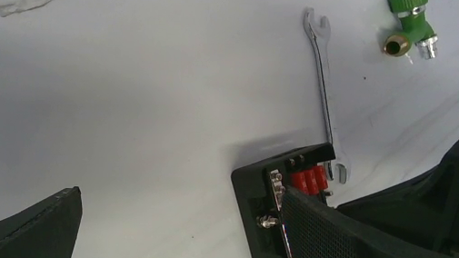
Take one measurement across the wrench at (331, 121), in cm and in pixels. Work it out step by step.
Real size ≈ 16.4 cm
Endpoints: (316, 20), (340, 182)
Size in pixels = √((340 - 316)² + (182 - 20)²) = 164 px
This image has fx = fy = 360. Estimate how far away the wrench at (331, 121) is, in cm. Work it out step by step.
Distance = focal length × real size / size in pixels = 360 × 16.4 / 164 = 36.0 cm
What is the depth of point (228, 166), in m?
0.276
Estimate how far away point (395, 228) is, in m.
0.224
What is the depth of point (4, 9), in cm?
20.5
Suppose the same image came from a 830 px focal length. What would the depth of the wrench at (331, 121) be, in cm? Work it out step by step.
Distance = focal length × real size / size in pixels = 830 × 16.4 / 164 = 83.0 cm
